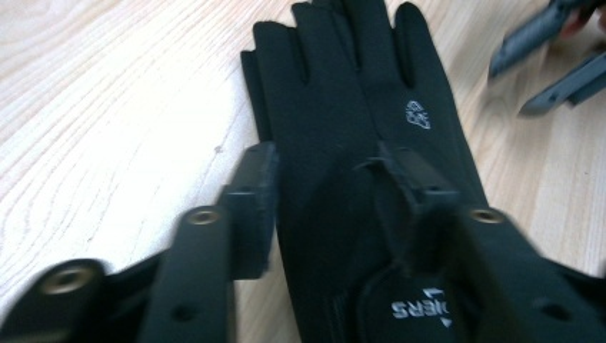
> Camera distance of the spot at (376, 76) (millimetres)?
It's about 148 mm away.
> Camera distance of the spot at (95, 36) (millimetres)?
It's about 157 mm away.
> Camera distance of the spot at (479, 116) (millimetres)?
It's about 184 mm away.
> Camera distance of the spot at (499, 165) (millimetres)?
It's about 173 mm away.
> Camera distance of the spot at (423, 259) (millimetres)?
It's about 75 mm away.
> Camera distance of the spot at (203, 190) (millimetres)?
It's about 137 mm away.
